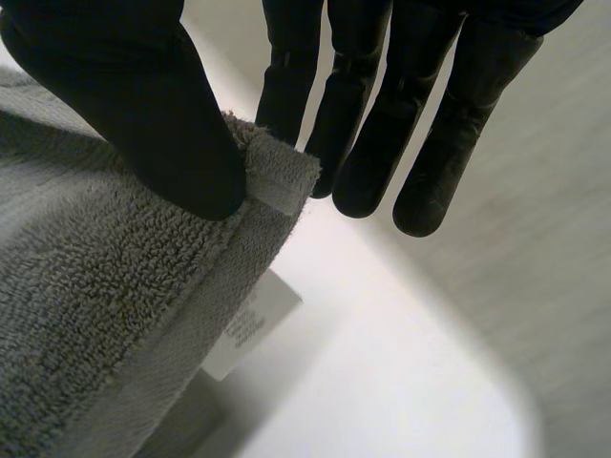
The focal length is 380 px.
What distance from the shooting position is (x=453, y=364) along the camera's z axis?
1.653 feet

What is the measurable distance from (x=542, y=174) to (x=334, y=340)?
348 mm

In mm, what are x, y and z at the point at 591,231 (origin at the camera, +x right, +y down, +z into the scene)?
(364, 7, 468)

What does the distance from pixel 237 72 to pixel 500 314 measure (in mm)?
588

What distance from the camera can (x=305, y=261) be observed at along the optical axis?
17.41 inches

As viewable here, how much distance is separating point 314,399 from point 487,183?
377mm

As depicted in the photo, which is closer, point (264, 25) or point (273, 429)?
point (273, 429)

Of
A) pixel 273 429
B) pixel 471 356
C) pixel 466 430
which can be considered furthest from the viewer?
pixel 471 356

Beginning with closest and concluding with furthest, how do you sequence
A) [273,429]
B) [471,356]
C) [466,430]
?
[273,429], [466,430], [471,356]

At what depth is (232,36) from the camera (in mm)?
666

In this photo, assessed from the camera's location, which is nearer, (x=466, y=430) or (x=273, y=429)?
(x=273, y=429)

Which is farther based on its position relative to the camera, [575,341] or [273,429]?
[575,341]

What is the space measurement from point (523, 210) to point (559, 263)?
84 millimetres

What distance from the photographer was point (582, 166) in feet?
1.508

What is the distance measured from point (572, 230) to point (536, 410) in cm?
27.1

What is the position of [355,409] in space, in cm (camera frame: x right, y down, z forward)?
(4.8, 16.4, 33.3)

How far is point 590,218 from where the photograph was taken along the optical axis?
1.528ft

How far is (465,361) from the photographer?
0.530 meters

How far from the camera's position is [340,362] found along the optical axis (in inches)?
14.22

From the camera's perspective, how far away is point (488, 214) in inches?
20.54

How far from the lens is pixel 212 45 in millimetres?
692

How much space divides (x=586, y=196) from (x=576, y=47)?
0.178 metres

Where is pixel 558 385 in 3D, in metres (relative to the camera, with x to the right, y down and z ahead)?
(0.358, 0.223, 0.520)
